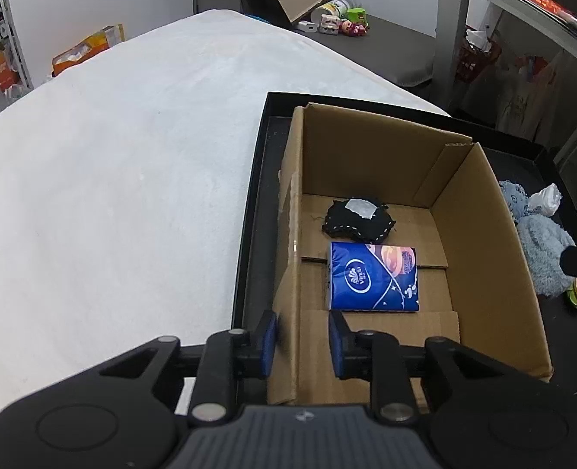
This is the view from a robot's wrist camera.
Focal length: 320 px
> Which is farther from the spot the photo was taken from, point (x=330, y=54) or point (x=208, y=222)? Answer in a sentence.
Out of point (x=330, y=54) and point (x=208, y=222), the one further from the camera is point (x=330, y=54).
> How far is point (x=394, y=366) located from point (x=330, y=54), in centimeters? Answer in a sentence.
The estimated distance from point (x=330, y=54) to point (x=394, y=366) is 52.8 cm.
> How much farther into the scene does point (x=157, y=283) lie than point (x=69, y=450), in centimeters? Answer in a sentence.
The extra depth of point (x=157, y=283) over point (x=69, y=450) is 20.3 cm.
